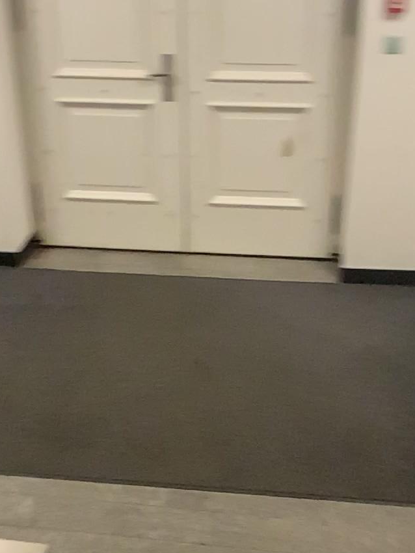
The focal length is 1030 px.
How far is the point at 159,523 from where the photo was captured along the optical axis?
3.95 m

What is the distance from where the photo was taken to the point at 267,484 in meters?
4.16

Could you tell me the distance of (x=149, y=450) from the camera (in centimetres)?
439

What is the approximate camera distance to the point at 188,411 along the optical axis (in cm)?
468
